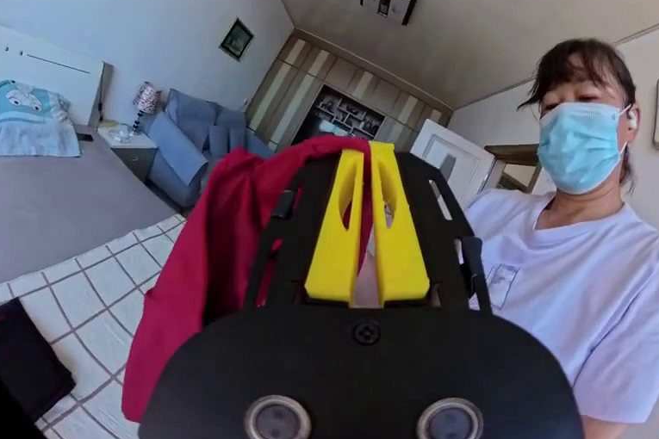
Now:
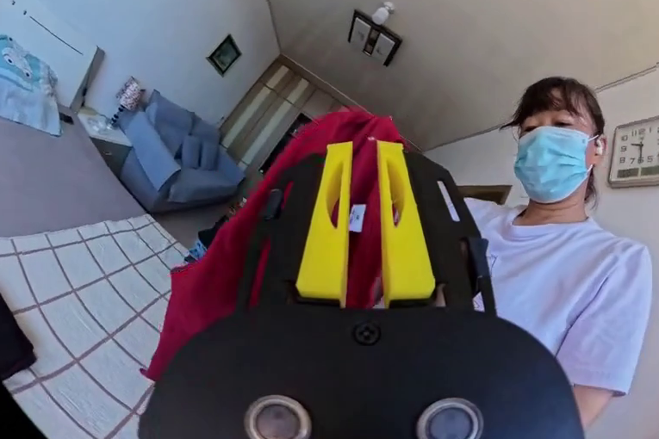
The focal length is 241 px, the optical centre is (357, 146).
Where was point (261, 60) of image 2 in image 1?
[276, 38]
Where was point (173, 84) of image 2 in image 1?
[190, 79]
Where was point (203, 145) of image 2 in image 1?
[230, 132]
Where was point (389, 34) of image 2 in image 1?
out of view
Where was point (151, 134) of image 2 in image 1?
[174, 132]
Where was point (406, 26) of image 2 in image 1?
out of view
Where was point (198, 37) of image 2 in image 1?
[206, 28]
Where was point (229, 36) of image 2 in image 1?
[238, 20]
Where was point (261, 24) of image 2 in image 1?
[269, 2]
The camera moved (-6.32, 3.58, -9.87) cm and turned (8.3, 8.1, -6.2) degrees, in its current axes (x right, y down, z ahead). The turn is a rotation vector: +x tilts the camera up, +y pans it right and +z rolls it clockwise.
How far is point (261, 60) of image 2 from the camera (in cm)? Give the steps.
In image 1: (276, 38)
Lens distortion: too large to triangulate
Depth ≈ 396.8 cm
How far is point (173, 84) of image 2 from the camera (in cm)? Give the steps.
In image 1: (190, 79)
Lens distortion: too large to triangulate
Depth ≈ 231.9 cm
